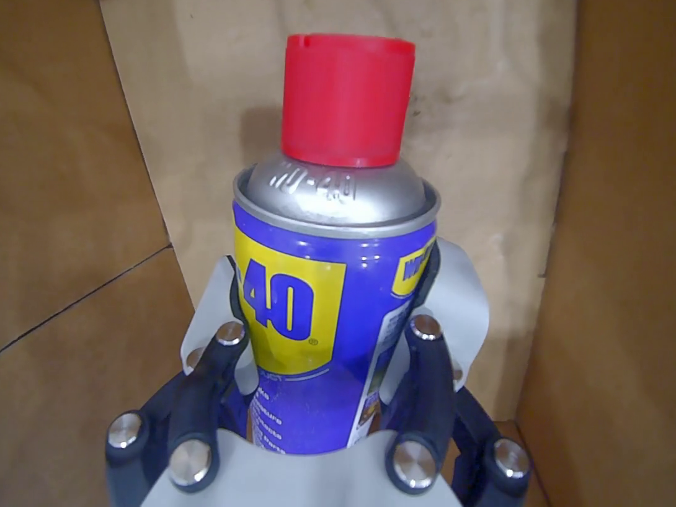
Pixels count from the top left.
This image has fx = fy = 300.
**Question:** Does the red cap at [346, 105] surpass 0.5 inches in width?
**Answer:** Yes

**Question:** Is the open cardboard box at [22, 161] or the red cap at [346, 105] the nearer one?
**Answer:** The red cap

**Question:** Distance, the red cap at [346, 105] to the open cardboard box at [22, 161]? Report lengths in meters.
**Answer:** Around 0.129 meters

